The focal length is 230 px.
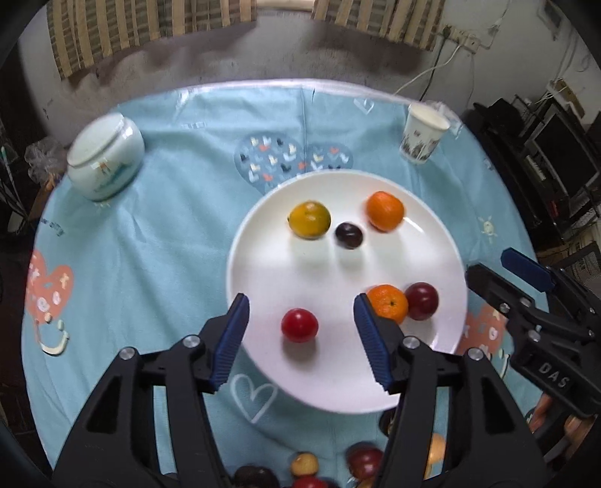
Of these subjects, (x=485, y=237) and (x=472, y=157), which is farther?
(x=472, y=157)

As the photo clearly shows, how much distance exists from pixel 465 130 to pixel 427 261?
402mm

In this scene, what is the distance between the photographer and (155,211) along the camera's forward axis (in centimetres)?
24.7

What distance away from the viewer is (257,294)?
0.677 feet

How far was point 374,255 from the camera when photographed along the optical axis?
24.6 centimetres

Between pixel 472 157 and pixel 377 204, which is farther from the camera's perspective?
pixel 472 157

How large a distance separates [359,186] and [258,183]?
12.5cm

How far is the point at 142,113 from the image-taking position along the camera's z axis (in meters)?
0.337

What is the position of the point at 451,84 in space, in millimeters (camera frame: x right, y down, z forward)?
(710, -723, 730)

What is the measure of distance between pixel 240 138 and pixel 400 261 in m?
0.276

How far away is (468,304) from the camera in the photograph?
0.228 metres

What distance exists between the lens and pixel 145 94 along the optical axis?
0.689 meters

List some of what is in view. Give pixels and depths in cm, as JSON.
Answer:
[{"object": "yellow-green fruit", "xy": [309, 220], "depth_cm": 22.2}, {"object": "dark plum", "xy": [349, 235], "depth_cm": 23.0}]

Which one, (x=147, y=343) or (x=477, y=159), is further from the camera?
(x=477, y=159)

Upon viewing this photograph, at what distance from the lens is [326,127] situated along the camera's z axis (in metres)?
0.341

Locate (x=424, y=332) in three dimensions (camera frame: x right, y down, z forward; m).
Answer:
(0.133, 0.102, 0.208)

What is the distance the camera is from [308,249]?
0.793 feet

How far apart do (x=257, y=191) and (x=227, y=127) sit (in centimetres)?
13.7
